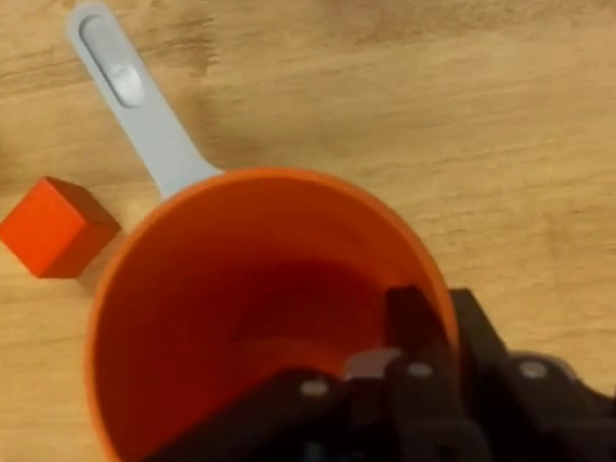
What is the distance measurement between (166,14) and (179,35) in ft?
0.037

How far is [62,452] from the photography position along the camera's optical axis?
327 millimetres

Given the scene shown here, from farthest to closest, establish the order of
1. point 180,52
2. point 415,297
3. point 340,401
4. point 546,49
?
point 180,52, point 546,49, point 415,297, point 340,401

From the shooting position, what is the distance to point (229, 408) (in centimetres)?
11.5

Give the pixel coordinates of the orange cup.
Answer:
(240, 293)

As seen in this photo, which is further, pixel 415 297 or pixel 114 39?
pixel 114 39

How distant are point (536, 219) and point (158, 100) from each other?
15.5 cm

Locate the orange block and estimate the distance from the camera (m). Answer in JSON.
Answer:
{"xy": [57, 227], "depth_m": 0.298}

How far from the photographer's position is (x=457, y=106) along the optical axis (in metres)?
0.310

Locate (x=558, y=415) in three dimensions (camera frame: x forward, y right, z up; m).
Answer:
(0.114, 0.038, -0.028)

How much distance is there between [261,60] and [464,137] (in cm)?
9.3

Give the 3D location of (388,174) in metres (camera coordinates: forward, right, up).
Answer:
(0.313, 0.033, 0.023)

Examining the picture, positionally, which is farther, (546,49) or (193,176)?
(546,49)

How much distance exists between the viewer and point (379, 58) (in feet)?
1.040

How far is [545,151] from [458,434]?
0.734 feet

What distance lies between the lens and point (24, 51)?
13.50 inches

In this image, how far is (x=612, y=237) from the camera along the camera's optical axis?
0.297m

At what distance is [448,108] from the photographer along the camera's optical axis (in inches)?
12.24

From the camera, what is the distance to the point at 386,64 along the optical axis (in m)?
0.316
